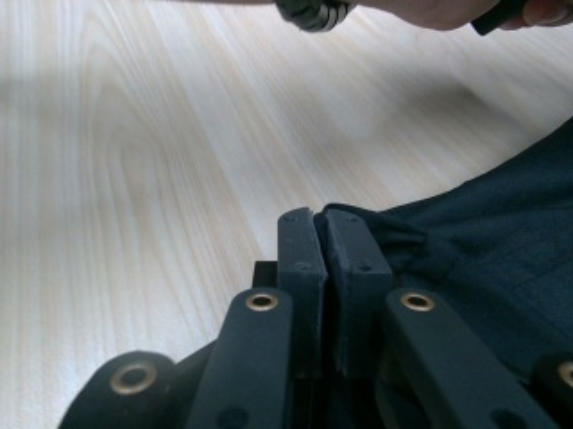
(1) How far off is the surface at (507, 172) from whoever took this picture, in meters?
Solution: 0.164
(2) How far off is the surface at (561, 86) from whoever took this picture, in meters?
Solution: 0.193
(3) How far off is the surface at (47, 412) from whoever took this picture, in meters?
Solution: 0.109
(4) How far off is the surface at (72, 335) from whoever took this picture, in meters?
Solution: 0.123
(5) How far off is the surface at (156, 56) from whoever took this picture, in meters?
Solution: 0.218
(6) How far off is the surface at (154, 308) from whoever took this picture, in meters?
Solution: 0.128
